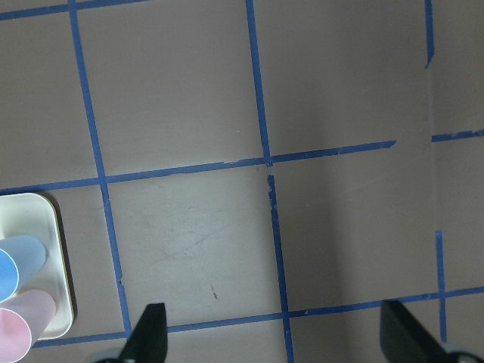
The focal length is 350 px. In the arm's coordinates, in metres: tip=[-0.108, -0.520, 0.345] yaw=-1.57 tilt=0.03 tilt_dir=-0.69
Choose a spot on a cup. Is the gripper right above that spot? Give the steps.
Cup: pixel (23, 252)
Going straight down, the gripper lands at: (249, 201)
Gap right in the picture: about -0.305 m
Gap up in the picture: about -0.058 m
Picture right, in the arm's axes = (cos(yaw), sin(yaw)) = (cos(-1.57), sin(-1.57)) = (0.001, -1.000)
Picture up, in the arm's axes = (-sin(yaw), cos(yaw)) = (1.000, 0.001)
Move = gap right * picture right + gap up * picture up = -0.305 * (0.001, -1.000) + (-0.058) * (1.000, 0.001) = (-0.058, 0.305) m
Target = tip + move = (-0.108, -0.520) + (-0.058, 0.305) = (-0.166, -0.215) m
Distance to move = sqrt((-0.058)^2 + 0.305^2) = 0.310 m
Lined up (within 0.02 m)? 0.310 >= 0.02, so no
